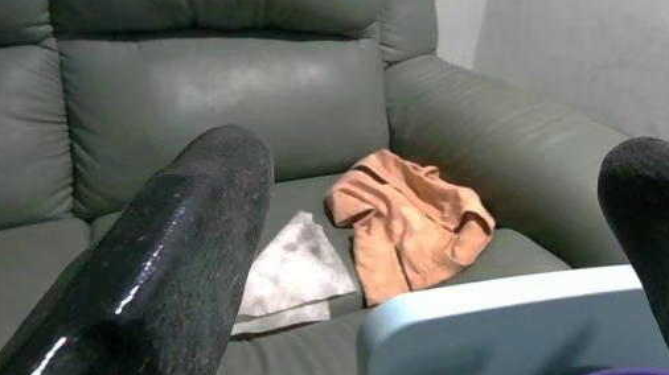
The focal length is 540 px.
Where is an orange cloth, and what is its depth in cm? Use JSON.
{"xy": [421, 226], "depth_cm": 77.4}
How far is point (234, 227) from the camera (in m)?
0.081
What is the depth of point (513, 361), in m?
0.390
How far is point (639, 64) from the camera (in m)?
1.139
